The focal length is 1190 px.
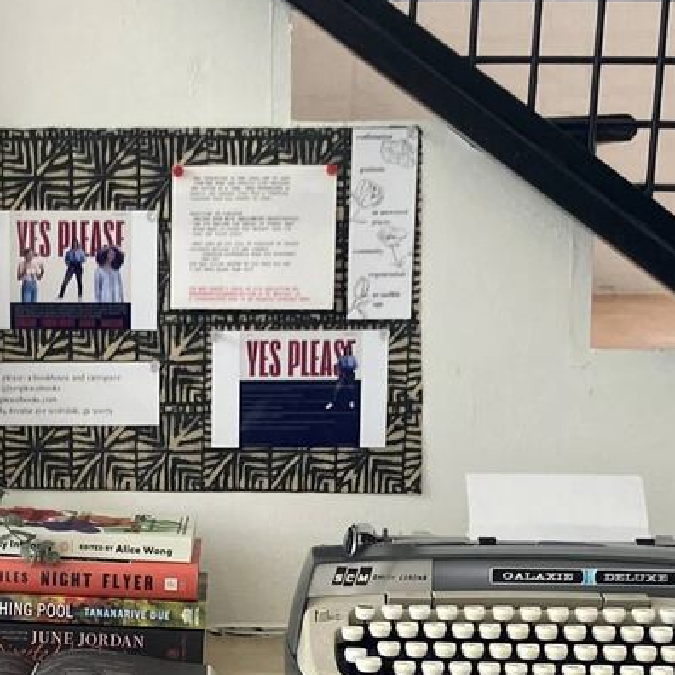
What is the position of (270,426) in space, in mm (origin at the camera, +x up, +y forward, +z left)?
(-112, 1490, 84)

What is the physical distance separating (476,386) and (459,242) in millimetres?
180

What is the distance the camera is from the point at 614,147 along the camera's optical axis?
2.06 metres

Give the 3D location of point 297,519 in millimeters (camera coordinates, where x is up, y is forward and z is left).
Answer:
(-229, 1512, 51)

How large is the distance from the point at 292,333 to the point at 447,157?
287mm

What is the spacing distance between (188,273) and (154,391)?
154 mm

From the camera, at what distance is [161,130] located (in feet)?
4.71

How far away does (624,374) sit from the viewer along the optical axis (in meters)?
1.49

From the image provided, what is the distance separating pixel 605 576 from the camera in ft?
4.12

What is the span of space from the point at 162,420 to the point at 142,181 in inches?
11.7

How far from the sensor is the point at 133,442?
1492 millimetres

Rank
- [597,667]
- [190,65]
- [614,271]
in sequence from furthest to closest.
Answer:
1. [614,271]
2. [190,65]
3. [597,667]

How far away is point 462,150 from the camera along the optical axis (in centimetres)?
144

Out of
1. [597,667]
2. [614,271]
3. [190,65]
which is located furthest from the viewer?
[614,271]

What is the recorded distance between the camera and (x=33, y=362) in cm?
148

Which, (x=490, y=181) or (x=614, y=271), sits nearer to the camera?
(x=490, y=181)

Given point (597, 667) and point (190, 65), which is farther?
point (190, 65)

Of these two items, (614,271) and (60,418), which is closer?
(60,418)

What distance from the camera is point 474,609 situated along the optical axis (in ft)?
4.03

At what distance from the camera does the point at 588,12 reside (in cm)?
205

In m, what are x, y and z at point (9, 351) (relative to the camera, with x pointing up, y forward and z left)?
(-0.02, 1.47, 0.41)

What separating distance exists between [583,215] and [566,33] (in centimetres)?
77

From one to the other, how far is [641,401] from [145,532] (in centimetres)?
63
